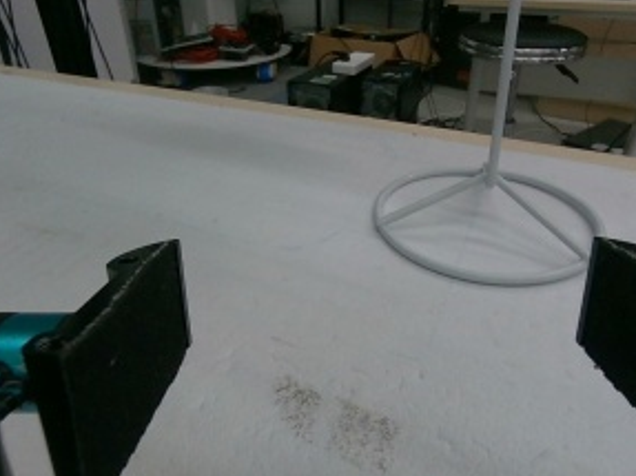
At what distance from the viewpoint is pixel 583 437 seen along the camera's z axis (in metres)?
0.17

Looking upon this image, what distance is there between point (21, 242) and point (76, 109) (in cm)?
25.3

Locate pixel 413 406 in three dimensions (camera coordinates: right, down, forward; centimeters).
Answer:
(3.7, 6.4, 18.2)

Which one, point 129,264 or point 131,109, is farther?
point 131,109

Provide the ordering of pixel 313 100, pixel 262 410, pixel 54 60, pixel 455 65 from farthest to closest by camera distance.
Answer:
1. pixel 455 65
2. pixel 313 100
3. pixel 54 60
4. pixel 262 410

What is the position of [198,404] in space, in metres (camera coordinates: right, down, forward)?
(-0.046, 0.064, 0.185)

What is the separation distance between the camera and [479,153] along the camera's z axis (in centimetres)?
38.4

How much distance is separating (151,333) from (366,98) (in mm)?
1736

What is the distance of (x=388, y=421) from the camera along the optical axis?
176 mm

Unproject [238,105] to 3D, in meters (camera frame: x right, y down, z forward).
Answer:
(-0.090, -0.151, 0.551)

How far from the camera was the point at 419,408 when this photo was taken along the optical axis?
0.593 ft

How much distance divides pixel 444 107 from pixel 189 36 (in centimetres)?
161.0

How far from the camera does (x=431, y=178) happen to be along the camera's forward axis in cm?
34.6

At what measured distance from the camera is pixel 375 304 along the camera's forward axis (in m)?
0.23

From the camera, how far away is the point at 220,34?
285.5cm

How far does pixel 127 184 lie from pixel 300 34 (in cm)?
295.7

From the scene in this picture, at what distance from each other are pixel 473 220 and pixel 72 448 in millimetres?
269

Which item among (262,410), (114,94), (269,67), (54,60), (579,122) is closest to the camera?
(262,410)

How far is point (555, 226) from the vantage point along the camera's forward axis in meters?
0.27

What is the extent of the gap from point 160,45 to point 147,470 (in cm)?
316.0

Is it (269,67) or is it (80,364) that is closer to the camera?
(80,364)

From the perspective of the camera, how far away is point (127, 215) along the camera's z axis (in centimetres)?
30.8
